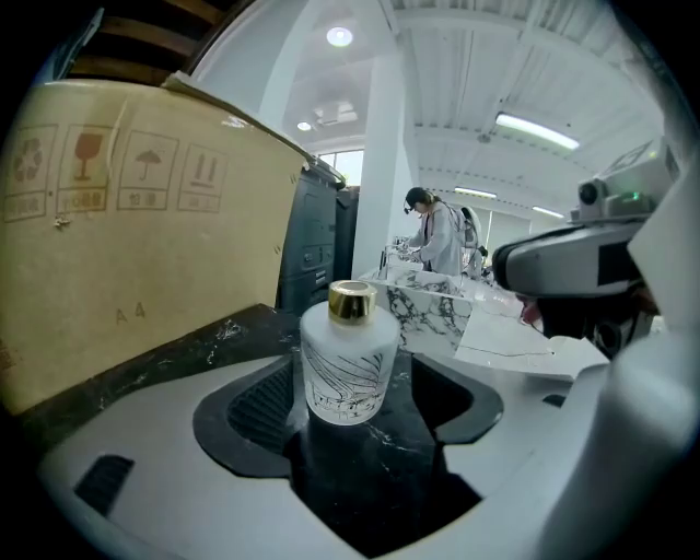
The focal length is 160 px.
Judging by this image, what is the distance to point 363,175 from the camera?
3.453 feet

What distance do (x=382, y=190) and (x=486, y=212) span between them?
19.573 feet

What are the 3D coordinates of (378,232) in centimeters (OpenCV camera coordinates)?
(18.5, -30.9, 110.4)

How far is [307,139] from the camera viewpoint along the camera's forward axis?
5317 millimetres

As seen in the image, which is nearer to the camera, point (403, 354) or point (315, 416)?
point (315, 416)

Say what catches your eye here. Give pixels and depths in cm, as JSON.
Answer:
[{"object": "bottle", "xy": [347, 368], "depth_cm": 7.9}]

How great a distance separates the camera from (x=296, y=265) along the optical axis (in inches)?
30.54

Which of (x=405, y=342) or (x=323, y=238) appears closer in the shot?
(x=405, y=342)

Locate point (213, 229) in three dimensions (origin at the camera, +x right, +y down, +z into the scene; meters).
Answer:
(-0.163, -0.057, 0.157)

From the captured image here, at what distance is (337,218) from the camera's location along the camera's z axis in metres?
1.277

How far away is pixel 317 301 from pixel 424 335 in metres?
0.630

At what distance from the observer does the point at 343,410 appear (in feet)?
0.293

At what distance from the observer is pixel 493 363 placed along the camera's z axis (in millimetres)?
1368

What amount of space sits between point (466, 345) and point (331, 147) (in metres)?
7.522

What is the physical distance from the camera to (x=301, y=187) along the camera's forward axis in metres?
0.688

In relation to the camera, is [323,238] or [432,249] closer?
[323,238]

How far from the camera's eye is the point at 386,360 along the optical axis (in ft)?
0.283

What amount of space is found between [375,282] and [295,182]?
0.475m
